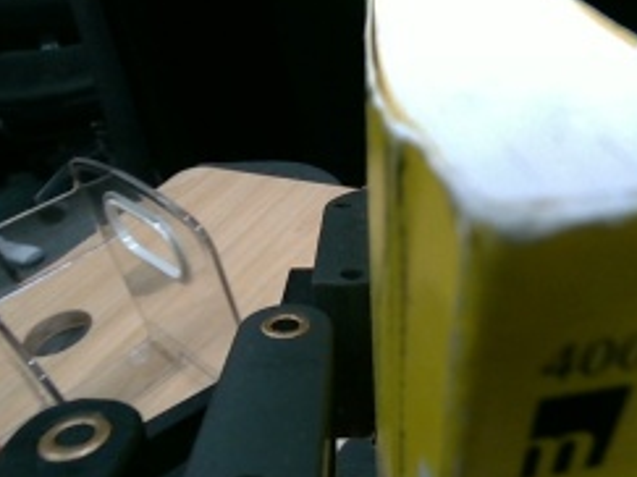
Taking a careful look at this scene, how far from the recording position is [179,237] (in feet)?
0.897

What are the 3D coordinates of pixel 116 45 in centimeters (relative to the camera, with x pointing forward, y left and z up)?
(139.2, 46.3, 44.7)

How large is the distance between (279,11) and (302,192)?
88.0cm

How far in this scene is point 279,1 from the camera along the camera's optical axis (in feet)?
4.227

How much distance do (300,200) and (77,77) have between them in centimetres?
149.0

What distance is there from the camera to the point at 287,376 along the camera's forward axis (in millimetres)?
68

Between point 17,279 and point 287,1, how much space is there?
42.29 inches

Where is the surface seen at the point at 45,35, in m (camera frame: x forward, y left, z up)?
(2.141, 0.952, 0.717)

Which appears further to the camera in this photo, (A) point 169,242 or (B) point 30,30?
(B) point 30,30

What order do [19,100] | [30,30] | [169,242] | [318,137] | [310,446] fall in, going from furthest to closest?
[30,30], [19,100], [318,137], [169,242], [310,446]

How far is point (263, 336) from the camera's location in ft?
0.248

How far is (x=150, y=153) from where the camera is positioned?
61.39 inches

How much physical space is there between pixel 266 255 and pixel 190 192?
0.157m

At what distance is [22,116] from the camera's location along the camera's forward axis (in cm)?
180.8

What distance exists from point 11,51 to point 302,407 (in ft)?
8.053

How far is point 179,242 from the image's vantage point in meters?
0.276

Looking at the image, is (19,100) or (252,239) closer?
(252,239)

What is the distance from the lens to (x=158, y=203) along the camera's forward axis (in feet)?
0.889

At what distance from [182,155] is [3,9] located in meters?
0.998

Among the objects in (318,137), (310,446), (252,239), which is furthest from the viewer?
(318,137)

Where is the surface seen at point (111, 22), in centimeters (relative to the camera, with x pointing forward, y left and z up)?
(136.2, 46.4, 49.0)

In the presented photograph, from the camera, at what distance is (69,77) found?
179.7cm
